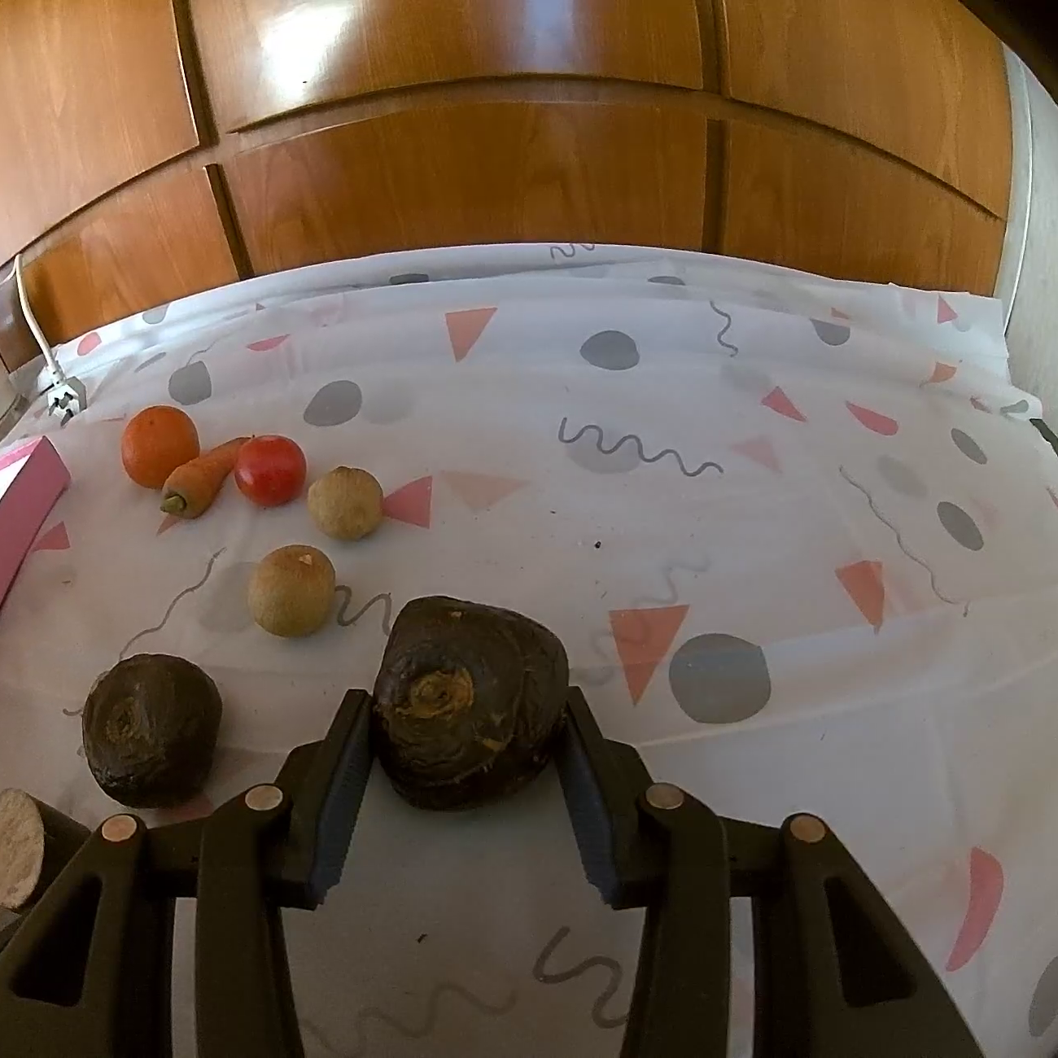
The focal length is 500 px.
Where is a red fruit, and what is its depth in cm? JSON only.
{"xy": [270, 465], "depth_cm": 17.6}
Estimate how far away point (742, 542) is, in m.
0.150
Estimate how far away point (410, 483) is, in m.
0.186
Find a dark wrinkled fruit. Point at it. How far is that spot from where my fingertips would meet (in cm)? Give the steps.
Where the fingertips would meet: at (464, 705), depth ≈ 12.9 cm
Dark wrinkled fruit: at (469, 692), depth ≈ 10.1 cm
Forward = object depth − fingertip depth = 10.1 − 12.9 = -2.8 cm
Right of the fingertips ≈ 0.1 cm
Down from the fingertips ≈ -1.1 cm
Total distance = √(forward² + right² + down²) = √((-2.8)² + 0.1² + (-1.1)²) = 3.0 cm
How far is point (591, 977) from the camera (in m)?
0.076
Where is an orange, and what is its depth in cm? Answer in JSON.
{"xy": [157, 439], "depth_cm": 18.7}
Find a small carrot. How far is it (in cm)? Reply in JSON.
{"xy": [189, 490], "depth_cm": 18.0}
